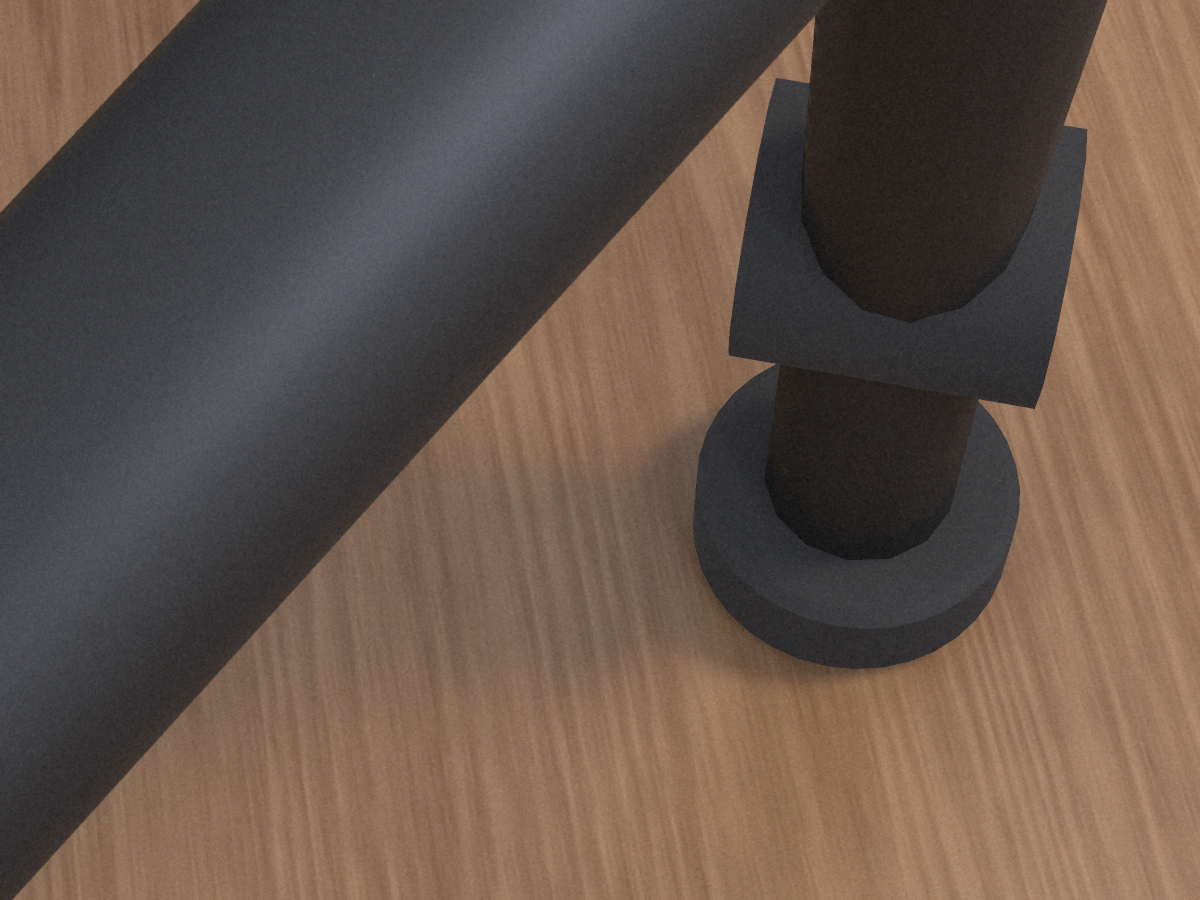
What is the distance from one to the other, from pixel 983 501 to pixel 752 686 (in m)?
0.090

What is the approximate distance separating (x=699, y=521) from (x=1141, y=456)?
0.151m

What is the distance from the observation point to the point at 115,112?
31.6 cm

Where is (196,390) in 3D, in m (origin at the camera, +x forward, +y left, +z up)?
(0.303, 0.046, 0.007)

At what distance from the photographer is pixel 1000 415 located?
860 mm

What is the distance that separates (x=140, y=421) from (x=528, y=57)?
61 mm

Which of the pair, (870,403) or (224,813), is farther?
(224,813)

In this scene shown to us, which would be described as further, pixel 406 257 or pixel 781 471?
pixel 781 471

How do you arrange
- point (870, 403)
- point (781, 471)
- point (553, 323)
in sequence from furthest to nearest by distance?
point (553, 323)
point (781, 471)
point (870, 403)

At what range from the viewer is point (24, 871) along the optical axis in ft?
1.051

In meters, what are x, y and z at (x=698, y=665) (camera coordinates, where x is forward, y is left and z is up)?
(0.812, -0.030, -0.066)

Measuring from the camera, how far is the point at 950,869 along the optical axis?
0.779 metres

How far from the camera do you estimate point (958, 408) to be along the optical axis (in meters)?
0.730

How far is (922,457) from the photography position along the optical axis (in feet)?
2.443

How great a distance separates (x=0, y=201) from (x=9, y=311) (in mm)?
612

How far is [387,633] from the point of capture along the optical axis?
2.678 feet

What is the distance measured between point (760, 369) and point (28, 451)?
580mm

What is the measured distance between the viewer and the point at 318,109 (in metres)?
0.305

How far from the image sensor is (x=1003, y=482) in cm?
80.6

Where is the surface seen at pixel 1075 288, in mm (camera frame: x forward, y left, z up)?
(886, -158, 54)

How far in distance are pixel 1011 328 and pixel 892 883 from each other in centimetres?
19.3

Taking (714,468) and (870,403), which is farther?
(714,468)

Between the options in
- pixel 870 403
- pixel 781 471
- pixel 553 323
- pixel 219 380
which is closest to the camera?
pixel 219 380
